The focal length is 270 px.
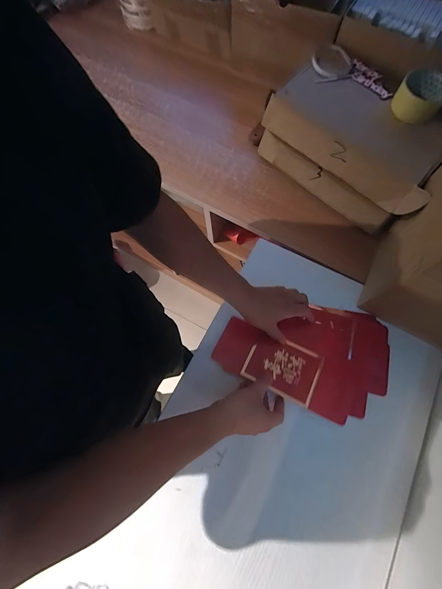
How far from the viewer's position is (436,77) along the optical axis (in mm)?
466

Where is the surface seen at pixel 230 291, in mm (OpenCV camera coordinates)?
(15, -5, 411)

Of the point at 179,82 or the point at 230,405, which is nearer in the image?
the point at 230,405

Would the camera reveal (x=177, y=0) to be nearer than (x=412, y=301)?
No

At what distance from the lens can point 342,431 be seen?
0.440 m

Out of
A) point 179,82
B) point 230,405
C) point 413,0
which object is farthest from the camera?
point 179,82

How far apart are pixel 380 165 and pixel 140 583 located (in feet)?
2.520

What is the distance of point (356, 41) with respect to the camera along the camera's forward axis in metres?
0.496

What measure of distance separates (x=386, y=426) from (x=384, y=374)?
8.1cm

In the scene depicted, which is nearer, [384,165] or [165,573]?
[165,573]

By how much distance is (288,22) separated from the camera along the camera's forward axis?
51.1 cm

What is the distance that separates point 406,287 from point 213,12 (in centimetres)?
72.6

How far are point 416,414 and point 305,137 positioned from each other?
20.66 inches

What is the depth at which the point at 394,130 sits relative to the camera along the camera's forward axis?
49.3 centimetres

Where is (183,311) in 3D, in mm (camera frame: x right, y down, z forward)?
(-182, 80, 1331)

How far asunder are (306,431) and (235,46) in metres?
0.843

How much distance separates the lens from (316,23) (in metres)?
0.475

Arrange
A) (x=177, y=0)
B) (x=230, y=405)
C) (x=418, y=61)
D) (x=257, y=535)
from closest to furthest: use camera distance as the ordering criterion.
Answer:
(x=230, y=405) < (x=257, y=535) < (x=418, y=61) < (x=177, y=0)

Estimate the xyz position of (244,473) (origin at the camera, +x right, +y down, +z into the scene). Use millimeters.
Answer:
(38, 282, 431)

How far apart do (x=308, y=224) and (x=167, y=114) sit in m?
0.446

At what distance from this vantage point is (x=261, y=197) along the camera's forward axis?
58.5 centimetres

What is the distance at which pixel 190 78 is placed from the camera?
0.710 m

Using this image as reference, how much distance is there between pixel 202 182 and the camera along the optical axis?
598 mm
